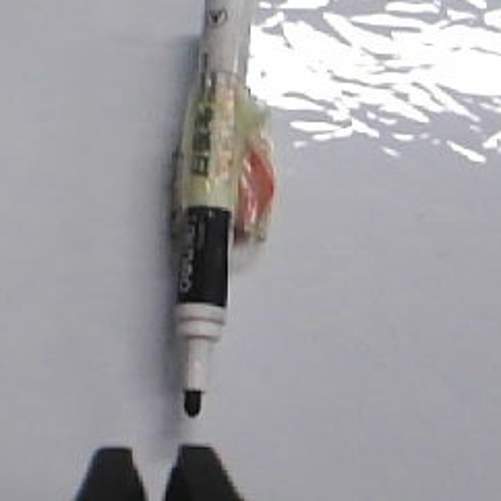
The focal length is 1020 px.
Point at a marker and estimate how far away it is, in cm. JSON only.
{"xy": [212, 152], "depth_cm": 29.0}
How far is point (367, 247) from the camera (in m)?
0.31
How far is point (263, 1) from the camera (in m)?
0.34
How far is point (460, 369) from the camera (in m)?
0.29
